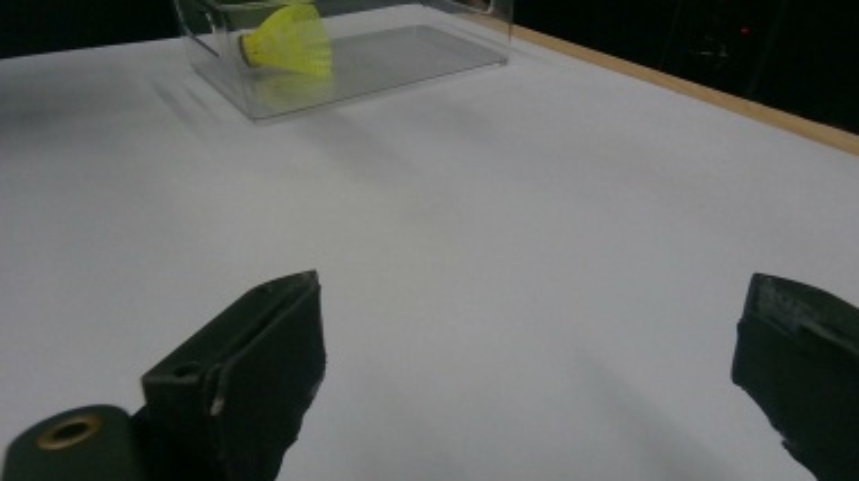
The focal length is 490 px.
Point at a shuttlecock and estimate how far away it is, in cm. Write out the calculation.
Pixel: (288, 44)
Endpoints: (240, 40), (328, 40)
Apparent span = 328 - 240 = 88 px
Physical span ~ 5.9 cm
Distance = focal length * physical span / apparent span = 490 * 5.9 / 88 = 32.9 cm
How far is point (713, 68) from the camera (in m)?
1.789
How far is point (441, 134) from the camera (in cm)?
35.2
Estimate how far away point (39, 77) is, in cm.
41.3
